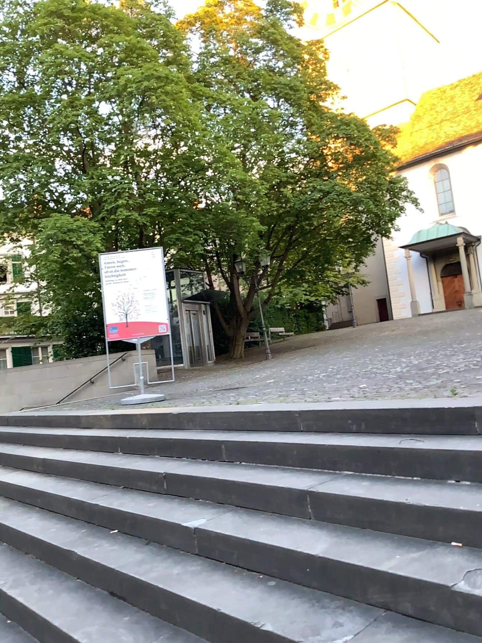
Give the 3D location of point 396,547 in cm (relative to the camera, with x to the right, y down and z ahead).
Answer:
(62, 92, 212)

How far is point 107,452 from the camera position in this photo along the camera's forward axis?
186 inches

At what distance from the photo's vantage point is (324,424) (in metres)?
3.41

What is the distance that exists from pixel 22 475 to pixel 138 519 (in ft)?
6.47

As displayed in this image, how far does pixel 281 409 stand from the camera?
3834mm

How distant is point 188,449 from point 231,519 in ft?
4.28

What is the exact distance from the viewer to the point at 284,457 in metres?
3.28

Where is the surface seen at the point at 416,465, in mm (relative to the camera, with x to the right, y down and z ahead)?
(847, 719, 2557)

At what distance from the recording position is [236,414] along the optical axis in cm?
417

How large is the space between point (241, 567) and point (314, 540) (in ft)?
1.35

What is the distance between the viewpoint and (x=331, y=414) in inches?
133

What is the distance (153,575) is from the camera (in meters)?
2.59

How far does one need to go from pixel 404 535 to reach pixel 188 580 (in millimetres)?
997

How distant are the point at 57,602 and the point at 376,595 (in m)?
1.73

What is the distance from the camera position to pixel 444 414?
2.76 metres

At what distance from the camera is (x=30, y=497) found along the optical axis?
4336mm

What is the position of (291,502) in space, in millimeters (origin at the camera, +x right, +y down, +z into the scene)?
(260, 952, 2705)
